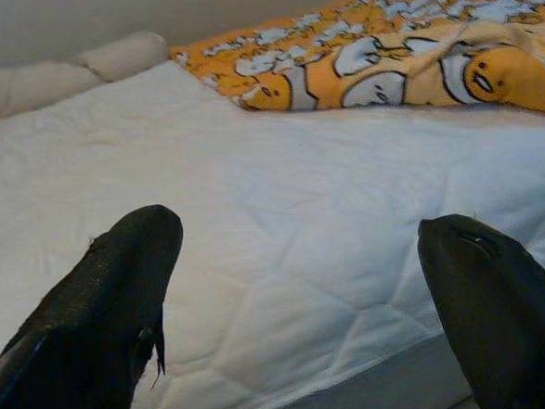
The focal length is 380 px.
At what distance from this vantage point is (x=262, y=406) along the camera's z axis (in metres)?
0.368

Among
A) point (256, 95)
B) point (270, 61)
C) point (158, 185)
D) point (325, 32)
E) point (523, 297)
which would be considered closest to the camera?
point (523, 297)

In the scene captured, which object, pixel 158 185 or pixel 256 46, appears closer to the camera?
pixel 158 185

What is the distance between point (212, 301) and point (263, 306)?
0.172 ft

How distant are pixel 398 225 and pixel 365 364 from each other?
0.496 feet

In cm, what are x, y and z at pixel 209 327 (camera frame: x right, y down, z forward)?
(-6.2, 12.1, 37.1)

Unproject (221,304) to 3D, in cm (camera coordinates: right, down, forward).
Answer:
(-5.1, 10.1, 38.2)

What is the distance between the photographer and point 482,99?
53.5 centimetres

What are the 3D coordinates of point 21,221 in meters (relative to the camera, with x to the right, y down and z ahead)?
(-0.385, 0.026, 0.577)

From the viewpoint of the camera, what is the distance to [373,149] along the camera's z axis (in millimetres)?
528

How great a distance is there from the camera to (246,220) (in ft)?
1.522

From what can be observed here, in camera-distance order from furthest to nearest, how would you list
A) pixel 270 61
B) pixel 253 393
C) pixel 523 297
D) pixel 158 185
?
pixel 270 61 → pixel 158 185 → pixel 253 393 → pixel 523 297

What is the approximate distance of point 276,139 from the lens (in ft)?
2.010

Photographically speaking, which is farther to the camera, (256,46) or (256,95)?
(256,46)

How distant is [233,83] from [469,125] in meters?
0.529

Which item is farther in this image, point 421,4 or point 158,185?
point 421,4

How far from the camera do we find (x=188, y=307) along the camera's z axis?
1.262 feet

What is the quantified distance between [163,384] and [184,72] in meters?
0.919

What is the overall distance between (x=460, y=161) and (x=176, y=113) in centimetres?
58.1

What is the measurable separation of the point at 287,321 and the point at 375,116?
0.372 m

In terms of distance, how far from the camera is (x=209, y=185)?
544 mm

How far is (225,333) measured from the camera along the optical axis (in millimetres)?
369

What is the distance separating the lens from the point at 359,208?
44.4 centimetres
